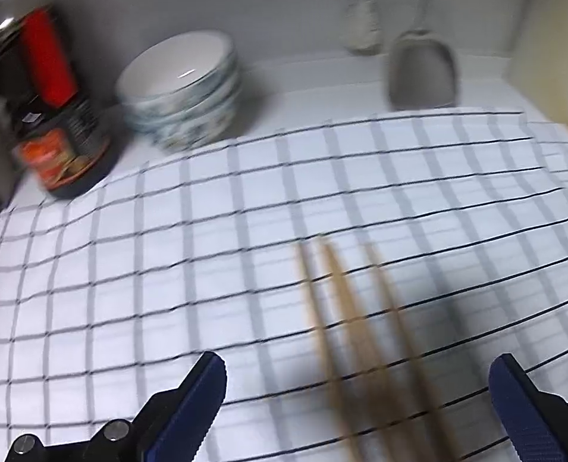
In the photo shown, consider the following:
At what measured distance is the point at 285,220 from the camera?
1.003 feet

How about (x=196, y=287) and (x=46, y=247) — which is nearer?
(x=196, y=287)

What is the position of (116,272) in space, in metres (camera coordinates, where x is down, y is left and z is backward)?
(0.033, 0.144, -0.288)

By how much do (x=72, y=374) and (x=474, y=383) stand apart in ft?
0.982

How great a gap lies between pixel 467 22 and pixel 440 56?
0.413 feet

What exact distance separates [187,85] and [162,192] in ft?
0.324

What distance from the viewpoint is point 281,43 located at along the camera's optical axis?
1.292 feet

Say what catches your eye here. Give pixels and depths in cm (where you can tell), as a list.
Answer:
- metal spatula (424, 62): 34.2 cm
- soy sauce bottle (43, 86)
- white checked cloth (180, 247): 29.7 cm

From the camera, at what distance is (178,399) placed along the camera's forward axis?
88mm

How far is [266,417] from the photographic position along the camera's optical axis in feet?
0.690

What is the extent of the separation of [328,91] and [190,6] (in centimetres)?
20.1

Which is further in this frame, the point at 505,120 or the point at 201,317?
the point at 505,120

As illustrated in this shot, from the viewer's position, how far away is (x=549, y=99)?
379mm

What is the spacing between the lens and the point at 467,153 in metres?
0.337

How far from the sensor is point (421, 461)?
181mm

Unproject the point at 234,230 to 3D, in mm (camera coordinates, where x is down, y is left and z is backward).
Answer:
(-1, 41, -304)

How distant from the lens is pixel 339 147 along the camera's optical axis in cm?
33.8
